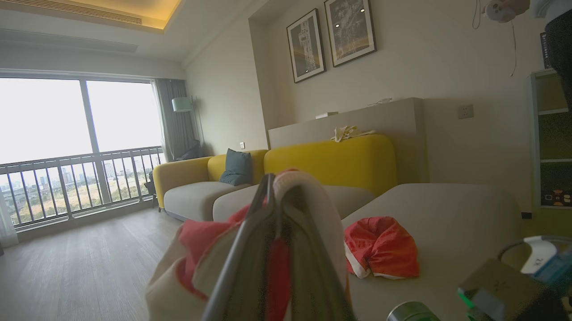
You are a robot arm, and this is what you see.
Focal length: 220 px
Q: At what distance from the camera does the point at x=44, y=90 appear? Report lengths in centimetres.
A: Roughly 246 cm.
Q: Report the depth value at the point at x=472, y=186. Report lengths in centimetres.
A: Close to 102 cm.
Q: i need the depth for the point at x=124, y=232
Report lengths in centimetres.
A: Its depth is about 222 cm.
